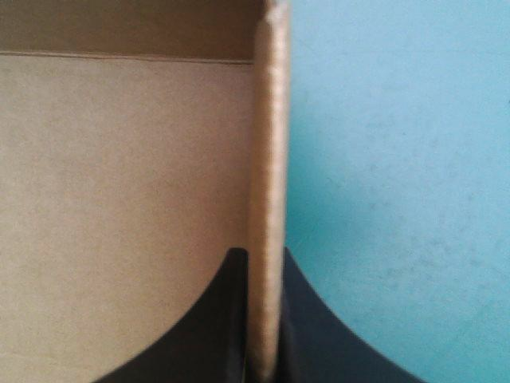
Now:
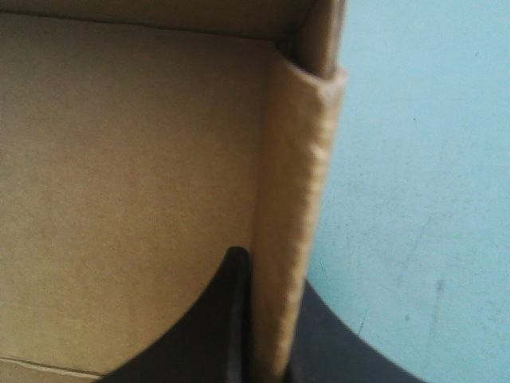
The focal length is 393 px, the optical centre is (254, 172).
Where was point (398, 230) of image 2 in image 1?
[386, 313]
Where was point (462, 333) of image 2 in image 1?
out of view
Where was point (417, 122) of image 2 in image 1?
[468, 96]
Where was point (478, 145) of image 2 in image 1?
out of view
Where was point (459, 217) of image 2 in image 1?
[505, 299]
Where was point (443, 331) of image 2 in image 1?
out of view
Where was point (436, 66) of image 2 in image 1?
out of view
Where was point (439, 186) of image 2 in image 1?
[482, 236]
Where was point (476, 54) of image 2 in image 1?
out of view
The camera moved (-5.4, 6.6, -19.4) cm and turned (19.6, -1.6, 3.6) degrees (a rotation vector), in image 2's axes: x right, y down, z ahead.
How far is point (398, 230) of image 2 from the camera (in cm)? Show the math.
In image 1: (386, 313)
Lens distortion: small
Without the rotation = (386, 313) rotated by (-19.6, 1.6, -3.6) degrees = (444, 485)
Disparity in y = 485 - 230 = 255 px
Pixels from centre = 485 - 172 = 313 px
Depth = (focal length * move down - pixels from centre * move ahead) / disparity = (393 * 6.6 - 313 * (-19.4)) / 255 = (2593.8 - (-6072.2)) / 255 = 8666 / 255 = 34.0 cm
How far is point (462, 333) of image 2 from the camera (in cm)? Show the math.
In image 1: out of view, so can't triangulate
Estimated depth ≈ 31.7 cm
